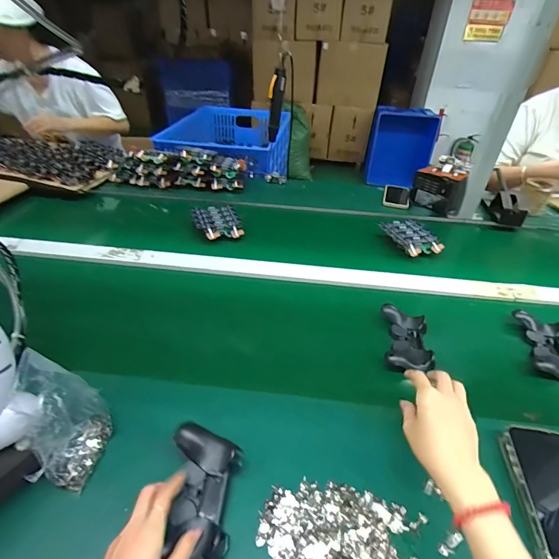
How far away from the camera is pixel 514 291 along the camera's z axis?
2.548 ft

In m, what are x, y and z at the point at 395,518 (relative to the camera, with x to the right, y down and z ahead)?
(0.138, 0.285, 0.414)

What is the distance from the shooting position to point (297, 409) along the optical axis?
595mm

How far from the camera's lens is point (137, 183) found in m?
1.15

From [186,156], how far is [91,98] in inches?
26.64

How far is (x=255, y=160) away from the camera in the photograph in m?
1.44

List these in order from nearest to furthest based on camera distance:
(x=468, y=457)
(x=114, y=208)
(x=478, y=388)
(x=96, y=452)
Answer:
1. (x=468, y=457)
2. (x=96, y=452)
3. (x=478, y=388)
4. (x=114, y=208)

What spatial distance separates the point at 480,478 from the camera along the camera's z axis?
1.174 feet

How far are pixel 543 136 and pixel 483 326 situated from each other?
98.3cm

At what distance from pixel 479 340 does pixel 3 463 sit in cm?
80.7

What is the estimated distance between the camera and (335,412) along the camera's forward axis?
587 millimetres

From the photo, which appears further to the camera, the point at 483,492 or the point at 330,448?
the point at 330,448

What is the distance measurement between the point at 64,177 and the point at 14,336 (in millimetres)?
767

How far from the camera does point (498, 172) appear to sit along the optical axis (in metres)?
1.13

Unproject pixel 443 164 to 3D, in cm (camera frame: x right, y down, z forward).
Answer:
(50.1, -34.9, 106.0)

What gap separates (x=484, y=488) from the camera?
0.35 meters

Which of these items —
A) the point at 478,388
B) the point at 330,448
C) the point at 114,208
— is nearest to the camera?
the point at 330,448

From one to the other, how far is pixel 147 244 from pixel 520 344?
128.1cm

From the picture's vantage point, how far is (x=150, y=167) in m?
1.13

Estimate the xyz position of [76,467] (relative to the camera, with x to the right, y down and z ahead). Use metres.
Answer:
(-0.253, 0.234, 0.434)

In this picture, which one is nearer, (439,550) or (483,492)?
(483,492)

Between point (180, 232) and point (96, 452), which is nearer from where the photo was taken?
point (96, 452)

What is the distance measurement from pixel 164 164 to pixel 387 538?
1.09m
